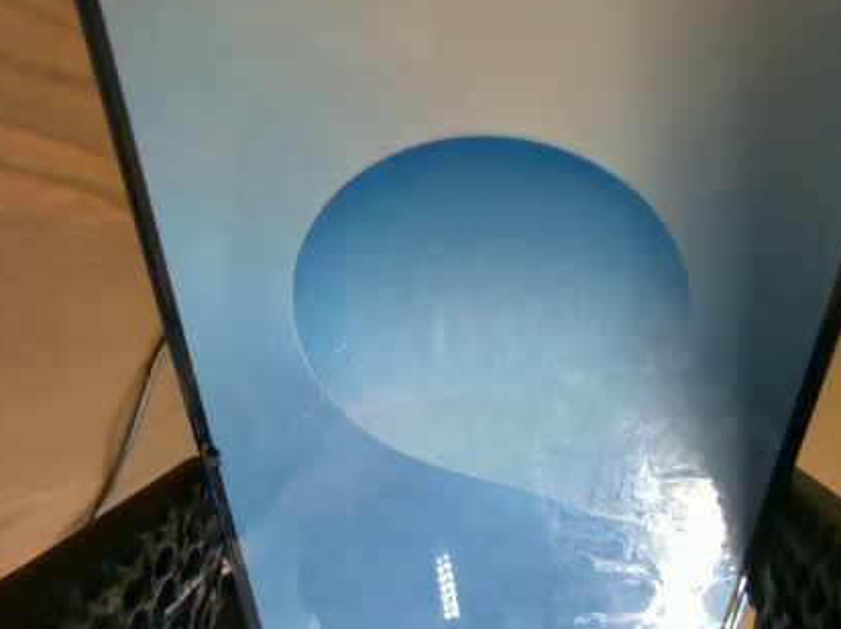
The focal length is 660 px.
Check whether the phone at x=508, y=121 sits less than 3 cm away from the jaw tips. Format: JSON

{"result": false}

